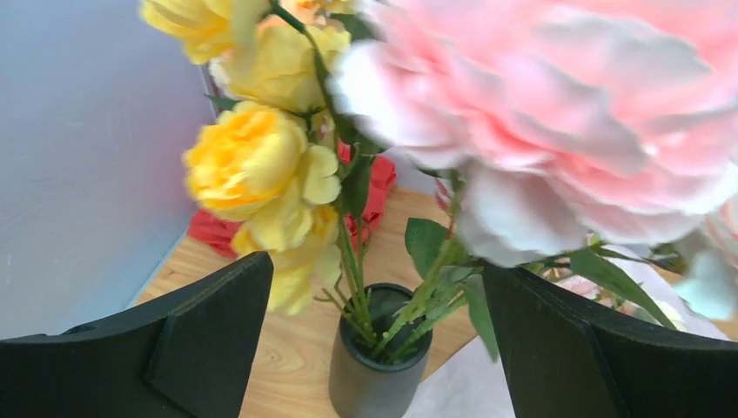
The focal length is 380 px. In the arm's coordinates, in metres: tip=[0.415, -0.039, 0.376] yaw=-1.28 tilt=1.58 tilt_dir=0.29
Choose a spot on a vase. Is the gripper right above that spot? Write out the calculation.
Vase: at (372, 387)
Going straight down, the gripper lands at: (373, 259)
Offset right in the picture ≈ 0.016 m
Offset up in the picture ≈ 0.005 m (as if seen from straight overhead; perspective puts the point's pixel below the landing spot)
Picture right, in the arm's axes = (cos(yaw), sin(yaw)) = (cos(-1.28), sin(-1.28)) = (0.287, -0.958)
Picture up, in the arm's axes = (-sin(yaw), cos(yaw)) = (0.958, 0.287)
Move = offset right × picture right + offset up × picture up = 0.016 × (0.287, -0.958) + 0.005 × (0.958, 0.287) = (0.009, -0.014) m
Goal = tip + move = (0.415, -0.039) + (0.009, -0.014) = (0.424, -0.053) m
Length of the move = √(0.009² + (-0.014)²) = 0.017 m
Lined up (within 0.02 m)? 0.017 < 0.02, so yes
